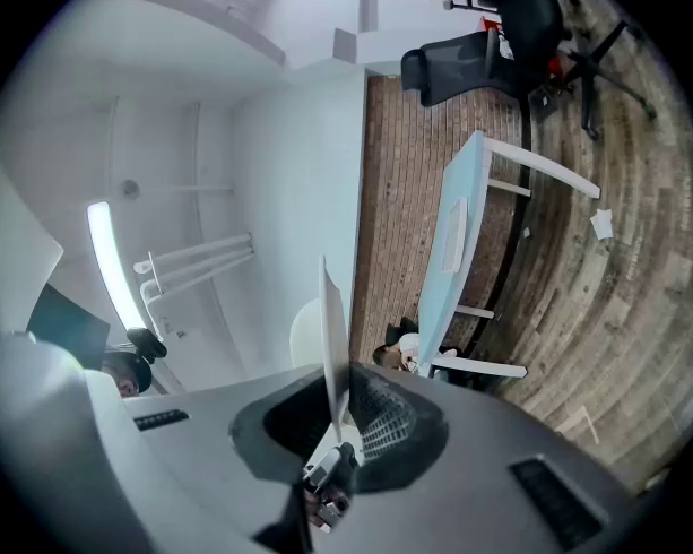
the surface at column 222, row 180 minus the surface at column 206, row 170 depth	0.2 m
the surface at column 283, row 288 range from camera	2.1 m
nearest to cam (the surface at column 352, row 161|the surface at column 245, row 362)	The surface at column 352, row 161
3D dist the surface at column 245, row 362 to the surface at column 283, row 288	1.7 m
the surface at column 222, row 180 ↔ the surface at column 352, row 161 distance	1.6 m
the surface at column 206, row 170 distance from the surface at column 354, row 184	1.7 m
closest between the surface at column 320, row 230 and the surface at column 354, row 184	The surface at column 354, row 184
